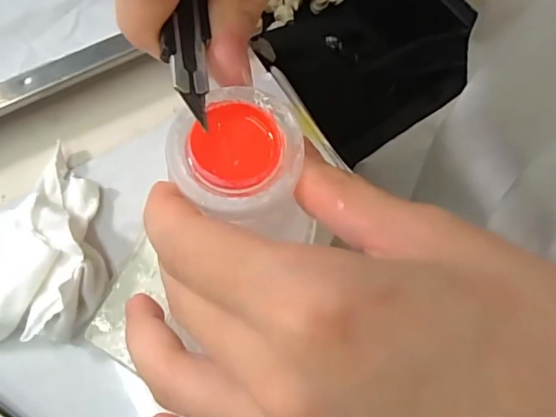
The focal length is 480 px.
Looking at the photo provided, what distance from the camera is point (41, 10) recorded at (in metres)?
0.237

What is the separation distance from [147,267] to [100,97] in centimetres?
8.4

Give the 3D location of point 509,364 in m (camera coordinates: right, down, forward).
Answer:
(0.042, 0.029, 0.091)

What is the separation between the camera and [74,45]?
0.233 meters

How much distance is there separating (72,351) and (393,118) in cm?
33.3

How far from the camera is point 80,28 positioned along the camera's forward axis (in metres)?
0.236

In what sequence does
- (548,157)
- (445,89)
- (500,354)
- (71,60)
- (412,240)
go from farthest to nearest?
(445,89) → (548,157) → (71,60) → (412,240) → (500,354)

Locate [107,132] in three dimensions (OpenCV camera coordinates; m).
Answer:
(-0.078, -0.034, 0.218)

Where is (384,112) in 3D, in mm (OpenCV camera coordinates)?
(89, -79, 435)

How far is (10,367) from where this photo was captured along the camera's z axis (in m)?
0.175

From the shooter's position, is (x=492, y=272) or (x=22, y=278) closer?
(x=492, y=272)

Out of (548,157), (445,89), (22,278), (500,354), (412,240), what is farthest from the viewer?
(445,89)

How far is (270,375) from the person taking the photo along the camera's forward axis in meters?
0.097

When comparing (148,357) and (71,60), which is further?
(71,60)

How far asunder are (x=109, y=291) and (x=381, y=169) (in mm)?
251

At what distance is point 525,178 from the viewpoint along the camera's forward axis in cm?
28.5

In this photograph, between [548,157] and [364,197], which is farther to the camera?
[548,157]

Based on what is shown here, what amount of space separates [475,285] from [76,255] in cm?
13.4

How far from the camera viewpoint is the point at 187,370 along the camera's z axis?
118mm

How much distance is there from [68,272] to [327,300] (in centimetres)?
11.6

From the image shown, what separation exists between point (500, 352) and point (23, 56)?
23.4 centimetres

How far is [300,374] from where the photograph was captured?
3.66 inches

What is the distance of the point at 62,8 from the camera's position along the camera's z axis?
0.783ft
